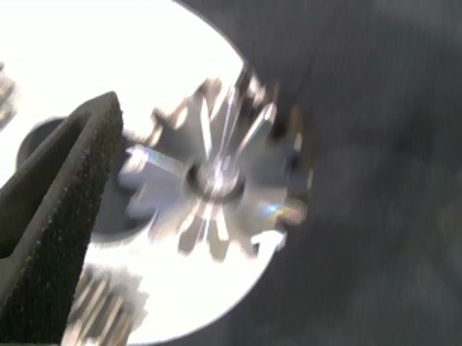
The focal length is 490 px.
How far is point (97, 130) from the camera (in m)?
0.110
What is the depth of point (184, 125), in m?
0.123
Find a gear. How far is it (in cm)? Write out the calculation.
Pixel: (217, 175)
Opposite edges: (134, 190), (303, 152)
Apparent span = sqrt((303 - 134)^2 + (190 - 152)^2) = 173 px
Physical span: about 4.5 cm
Depth = focal length * physical span / apparent span = 490 * 4.5 / 173 = 12.7 cm
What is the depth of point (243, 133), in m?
0.121
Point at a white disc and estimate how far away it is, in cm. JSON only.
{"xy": [89, 36], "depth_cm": 14.6}
